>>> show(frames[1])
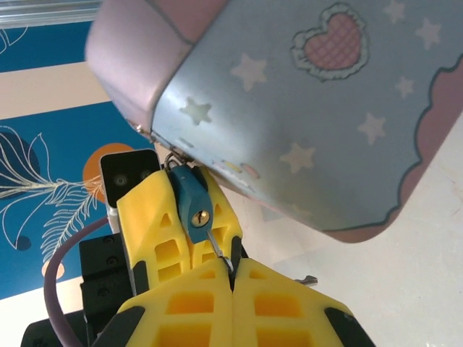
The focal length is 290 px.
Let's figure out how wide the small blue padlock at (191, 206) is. Approximately 1.4 centimeters
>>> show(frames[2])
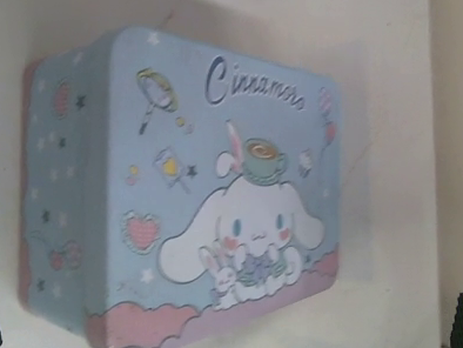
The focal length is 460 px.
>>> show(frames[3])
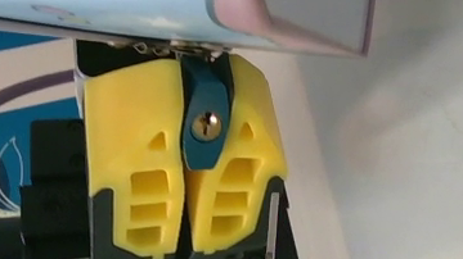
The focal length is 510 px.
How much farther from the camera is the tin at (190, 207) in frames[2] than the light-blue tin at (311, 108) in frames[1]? 13.7 centimeters
